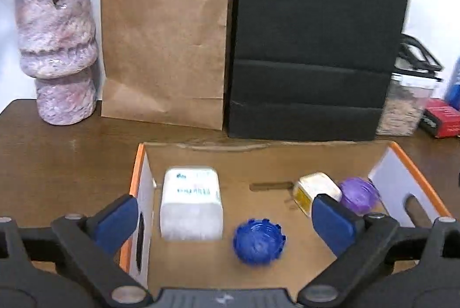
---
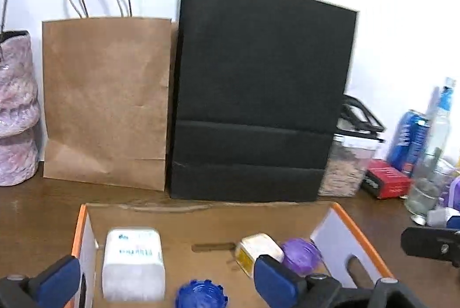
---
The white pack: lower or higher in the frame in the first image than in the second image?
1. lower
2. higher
2
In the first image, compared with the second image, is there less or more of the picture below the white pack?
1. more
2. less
1
